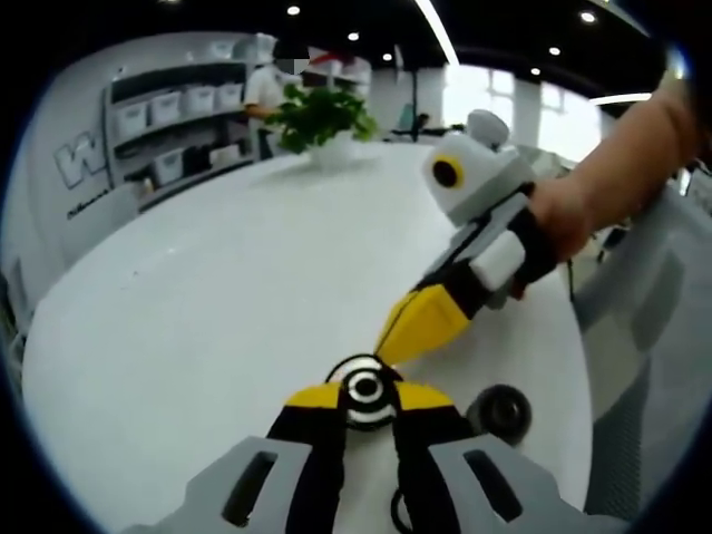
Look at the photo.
Tell me the distance between the camera and pixel <478, 328>.
A. 17.4 cm
B. 35.6 cm
Answer:
A
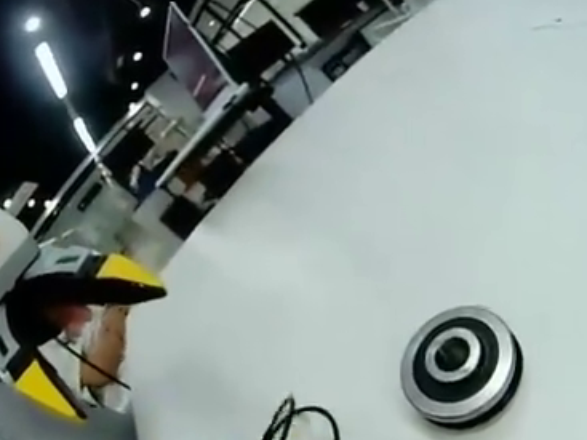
Tell me the distance between the camera and pixel <176, 56>.
A. 148.9 cm
B. 308.1 cm
C. 34.8 cm
D. 72.0 cm
Answer:
D
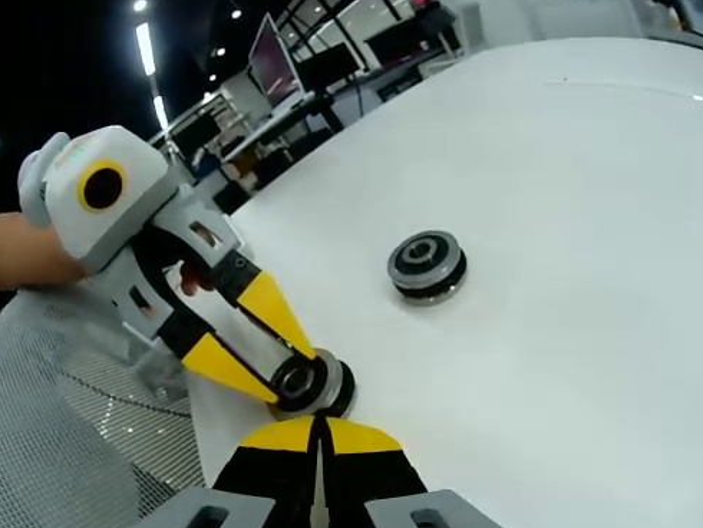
Tell me the distance between the camera and pixel <213, 396>.
A. 4.5 cm
B. 9.1 cm
C. 18.2 cm
Answer:
C
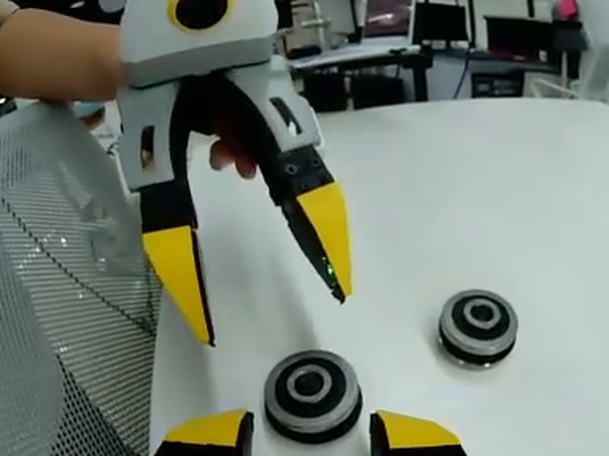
Tell me the distance between the camera and pixel <220, 48>.
A. 24.4 cm
B. 13.9 cm
Answer:
B
